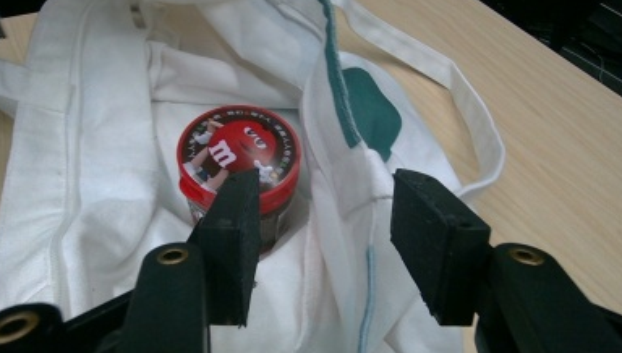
How far away from the viewer does the surface at 493,89 sit? -> 14.5 in
Who's farther from the camera here, the surface at 272,187 or the surface at 514,2? -> the surface at 514,2
I'd like the distance from the camera to the surface at 575,267. -> 10.3 in
Would the surface at 455,248 be farther from the viewpoint than the surface at 31,246? Write 1 for yes and 0 for no. -> 0
Estimate the distance from the camera to the surface at 455,72. -> 13.5 in
